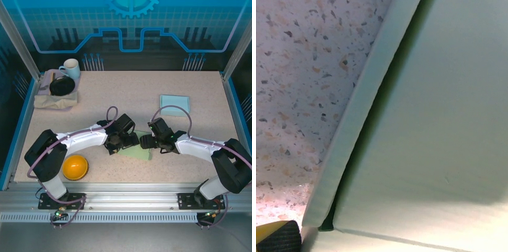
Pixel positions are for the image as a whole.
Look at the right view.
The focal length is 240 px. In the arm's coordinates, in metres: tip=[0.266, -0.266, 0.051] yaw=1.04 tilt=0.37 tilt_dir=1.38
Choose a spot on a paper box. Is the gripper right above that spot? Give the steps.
Paper box: pixel (458, 122)
Where the gripper would land: (404, 219)
Gap right in the image ≈ 0.023 m
Gap up in the image ≈ 0.039 m
Image right, in the arm's axes = (cos(yaw), sin(yaw)) = (cos(1.04), sin(1.04)) = (0.506, 0.862)
Image up, in the arm's axes = (-sin(yaw), cos(yaw)) = (-0.862, 0.506)
Move = gap right × image right + gap up × image up = 0.023 × (0.506, 0.862) + 0.039 × (-0.862, 0.506) = (-0.022, 0.040) m
New position = tip + move = (0.266, -0.266) + (-0.022, 0.040) = (0.244, -0.226) m
Distance to move = √((-0.022)² + 0.040²) = 0.046 m
Lined up (within 0.02 m)? 0.046 ≥ 0.02, so no
